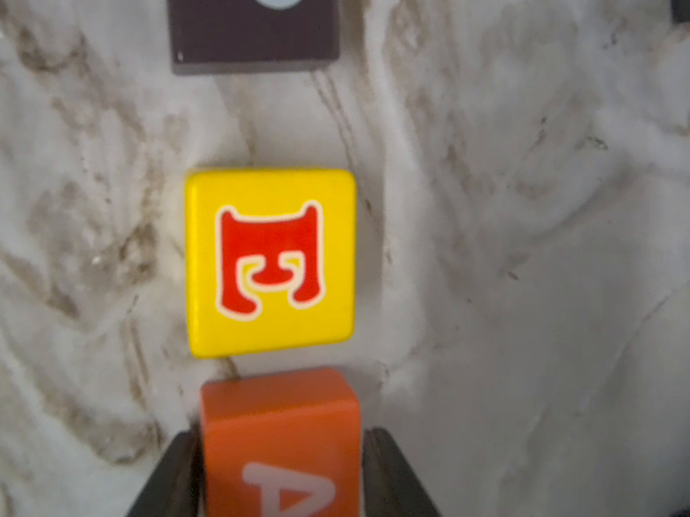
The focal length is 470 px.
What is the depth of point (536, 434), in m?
0.119
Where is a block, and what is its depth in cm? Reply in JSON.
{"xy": [272, 240], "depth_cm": 7.9}
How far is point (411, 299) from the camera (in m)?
0.107
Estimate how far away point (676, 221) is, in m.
0.124
